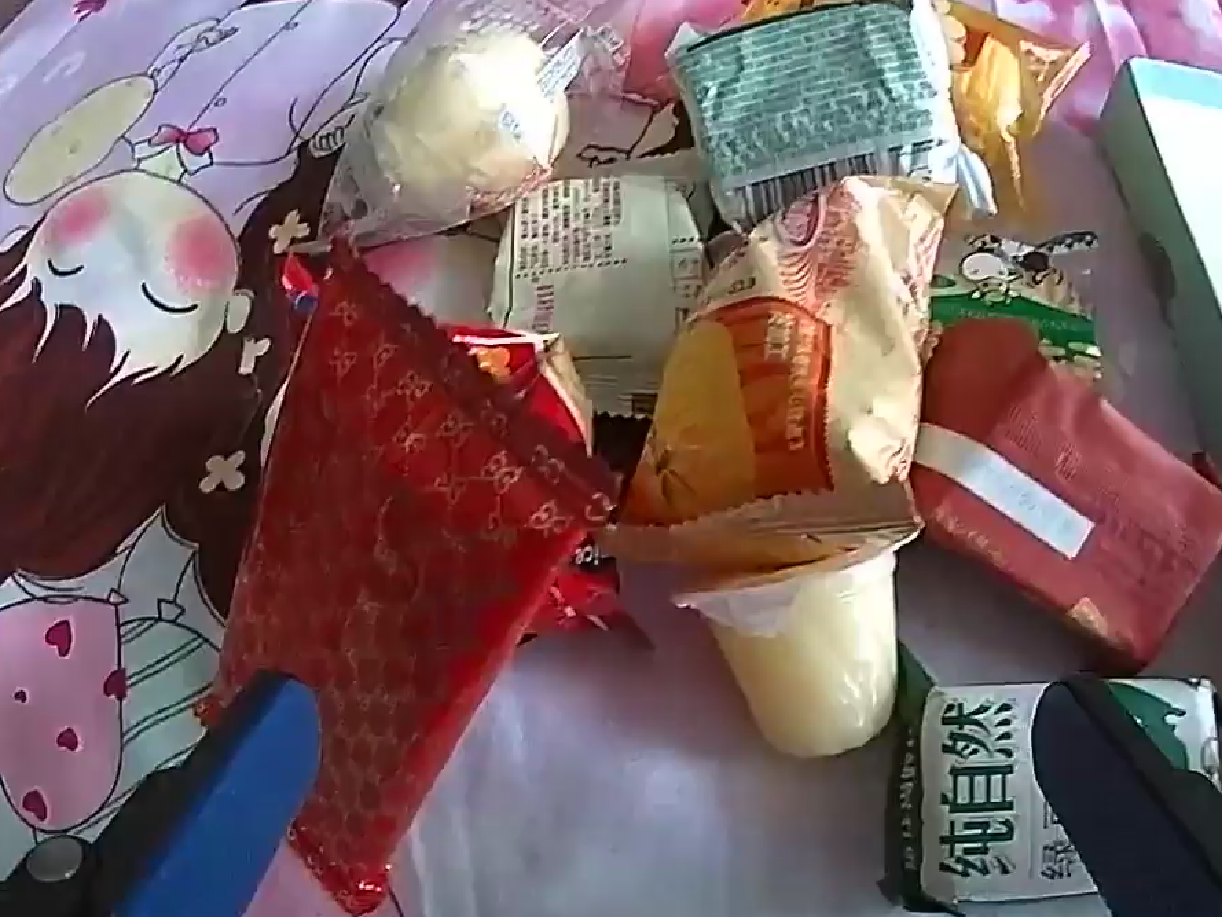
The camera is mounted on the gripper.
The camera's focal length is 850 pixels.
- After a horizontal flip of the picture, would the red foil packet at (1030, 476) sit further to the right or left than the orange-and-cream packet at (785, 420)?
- left
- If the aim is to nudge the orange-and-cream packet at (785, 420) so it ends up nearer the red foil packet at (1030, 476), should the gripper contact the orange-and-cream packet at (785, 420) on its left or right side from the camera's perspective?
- left
